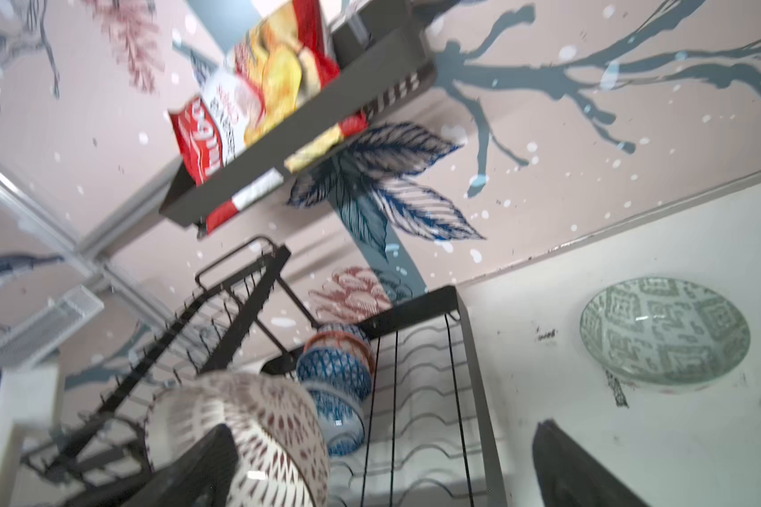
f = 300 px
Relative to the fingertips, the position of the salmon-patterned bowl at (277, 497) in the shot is lower.
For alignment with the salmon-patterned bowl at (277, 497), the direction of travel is left.
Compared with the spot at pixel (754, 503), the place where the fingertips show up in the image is higher.
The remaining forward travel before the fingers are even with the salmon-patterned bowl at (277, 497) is 4.6 centimeters.
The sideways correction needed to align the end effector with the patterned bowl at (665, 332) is 29.8 centimeters to the right.
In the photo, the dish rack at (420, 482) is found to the right of the gripper.
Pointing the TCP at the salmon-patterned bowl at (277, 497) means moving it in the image down.
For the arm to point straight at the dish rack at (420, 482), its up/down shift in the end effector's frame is 27.1 centimeters down.
